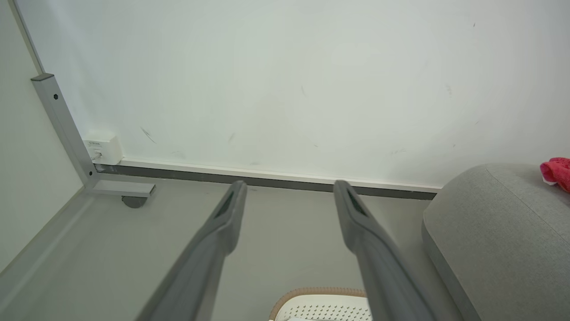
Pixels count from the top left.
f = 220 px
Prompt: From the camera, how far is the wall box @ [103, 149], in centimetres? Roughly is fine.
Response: 67 cm

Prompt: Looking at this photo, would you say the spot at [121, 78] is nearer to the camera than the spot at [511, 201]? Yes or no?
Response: no

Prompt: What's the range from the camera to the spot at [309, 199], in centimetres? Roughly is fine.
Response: 81 cm

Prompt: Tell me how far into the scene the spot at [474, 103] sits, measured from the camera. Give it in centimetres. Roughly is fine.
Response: 66 cm

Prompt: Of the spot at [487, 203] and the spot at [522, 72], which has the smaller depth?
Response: the spot at [487, 203]

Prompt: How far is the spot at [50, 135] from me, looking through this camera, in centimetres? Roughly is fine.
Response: 49 cm

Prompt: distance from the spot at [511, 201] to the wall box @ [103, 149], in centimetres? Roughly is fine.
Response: 108 cm

